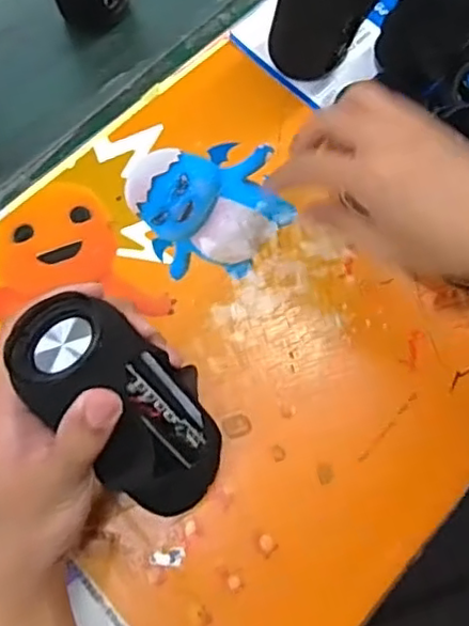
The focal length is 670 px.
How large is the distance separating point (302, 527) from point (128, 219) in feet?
0.81

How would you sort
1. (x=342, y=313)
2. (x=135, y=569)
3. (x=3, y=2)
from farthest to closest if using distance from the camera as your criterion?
(x=3, y=2) > (x=342, y=313) > (x=135, y=569)

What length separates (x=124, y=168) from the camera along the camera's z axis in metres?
0.52

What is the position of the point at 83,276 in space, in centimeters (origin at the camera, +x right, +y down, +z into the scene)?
(-11.2, -3.0, 49.6)

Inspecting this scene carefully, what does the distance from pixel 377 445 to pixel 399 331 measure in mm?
81

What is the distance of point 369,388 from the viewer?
49.3cm

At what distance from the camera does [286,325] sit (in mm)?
498

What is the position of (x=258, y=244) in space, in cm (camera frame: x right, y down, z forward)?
(1.8, -5.5, 51.0)

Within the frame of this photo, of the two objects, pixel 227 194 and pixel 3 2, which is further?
pixel 3 2

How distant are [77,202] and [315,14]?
0.753 feet

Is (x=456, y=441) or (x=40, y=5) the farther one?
(x=40, y=5)

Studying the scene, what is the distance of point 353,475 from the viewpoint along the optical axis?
48.0 centimetres

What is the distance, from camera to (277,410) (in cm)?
48.5

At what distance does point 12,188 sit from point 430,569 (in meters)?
0.42

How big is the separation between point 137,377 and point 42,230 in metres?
0.19

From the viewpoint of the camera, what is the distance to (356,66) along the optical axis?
55.5cm

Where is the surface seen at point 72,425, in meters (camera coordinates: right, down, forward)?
(-0.078, 0.051, 0.337)

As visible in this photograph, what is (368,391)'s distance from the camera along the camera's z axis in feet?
1.62

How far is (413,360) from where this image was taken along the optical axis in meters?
0.50

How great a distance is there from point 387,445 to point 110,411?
8.84 inches

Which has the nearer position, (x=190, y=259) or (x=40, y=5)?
(x=190, y=259)

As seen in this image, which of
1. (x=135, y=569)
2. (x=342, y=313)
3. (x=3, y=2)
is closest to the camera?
(x=135, y=569)

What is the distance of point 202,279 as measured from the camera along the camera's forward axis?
0.50 m
